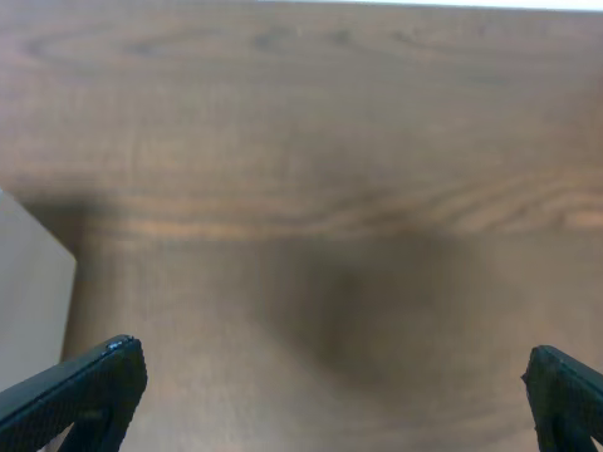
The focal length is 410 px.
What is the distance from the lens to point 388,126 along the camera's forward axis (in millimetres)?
413

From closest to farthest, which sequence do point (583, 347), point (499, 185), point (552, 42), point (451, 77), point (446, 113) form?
point (583, 347) < point (499, 185) < point (446, 113) < point (451, 77) < point (552, 42)

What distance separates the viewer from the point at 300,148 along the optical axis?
393mm

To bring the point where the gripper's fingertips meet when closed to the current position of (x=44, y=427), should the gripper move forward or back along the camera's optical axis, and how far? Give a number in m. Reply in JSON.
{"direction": "back", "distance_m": 0.026}

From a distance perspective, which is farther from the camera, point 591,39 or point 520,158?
point 591,39

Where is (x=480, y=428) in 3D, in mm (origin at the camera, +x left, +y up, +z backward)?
(-124, -141, -273)

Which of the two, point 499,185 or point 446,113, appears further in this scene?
point 446,113

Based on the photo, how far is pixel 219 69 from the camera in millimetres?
443

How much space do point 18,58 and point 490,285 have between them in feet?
1.68

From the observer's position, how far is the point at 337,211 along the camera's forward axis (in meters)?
0.36

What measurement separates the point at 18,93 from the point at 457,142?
437 mm

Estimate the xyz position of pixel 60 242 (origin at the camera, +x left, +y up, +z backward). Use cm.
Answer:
(18.9, -1.3, -33.5)

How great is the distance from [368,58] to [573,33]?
0.30 m

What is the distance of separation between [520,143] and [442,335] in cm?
23.3

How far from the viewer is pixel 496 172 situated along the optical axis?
388 millimetres

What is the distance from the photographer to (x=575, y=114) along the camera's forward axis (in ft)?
1.42

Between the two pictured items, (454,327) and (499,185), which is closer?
(454,327)

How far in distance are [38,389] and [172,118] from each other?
0.37m

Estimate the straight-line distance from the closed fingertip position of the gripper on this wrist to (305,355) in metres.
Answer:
0.21

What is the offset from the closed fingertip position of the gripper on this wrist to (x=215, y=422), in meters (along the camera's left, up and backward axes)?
(0.063, -0.095, -0.179)

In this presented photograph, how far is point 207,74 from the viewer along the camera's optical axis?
43.8 cm

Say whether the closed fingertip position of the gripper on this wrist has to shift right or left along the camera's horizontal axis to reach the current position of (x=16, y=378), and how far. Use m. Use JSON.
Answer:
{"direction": "left", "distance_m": 0.166}

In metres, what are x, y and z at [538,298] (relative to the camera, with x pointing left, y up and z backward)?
(-0.196, -0.060, -0.322)

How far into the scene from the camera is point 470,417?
0.28m

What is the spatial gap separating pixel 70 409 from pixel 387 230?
0.30 meters

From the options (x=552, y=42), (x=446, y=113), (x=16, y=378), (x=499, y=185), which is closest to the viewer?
(x=16, y=378)

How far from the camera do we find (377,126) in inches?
16.23
